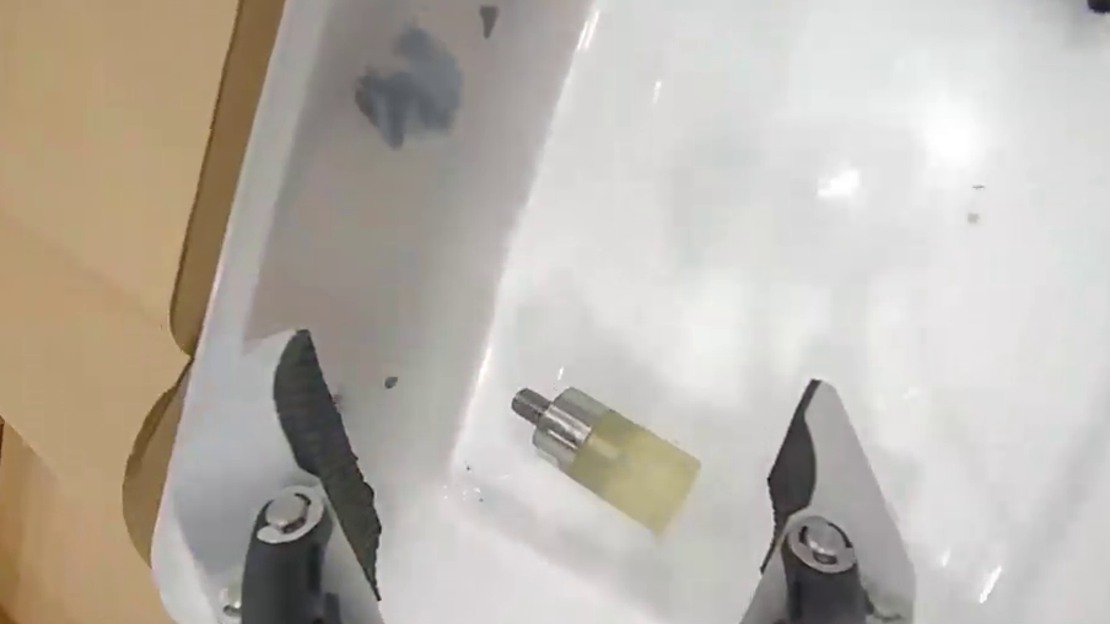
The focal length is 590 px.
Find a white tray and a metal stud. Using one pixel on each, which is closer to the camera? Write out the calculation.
White tray: at (892, 267), depth ≈ 15.9 cm
Metal stud: at (610, 451), depth ≈ 18.3 cm
Depths: 15.9 < 18.3
Closer to the camera: white tray
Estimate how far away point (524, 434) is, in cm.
20.6
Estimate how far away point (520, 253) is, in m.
0.203
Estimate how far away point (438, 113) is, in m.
0.160
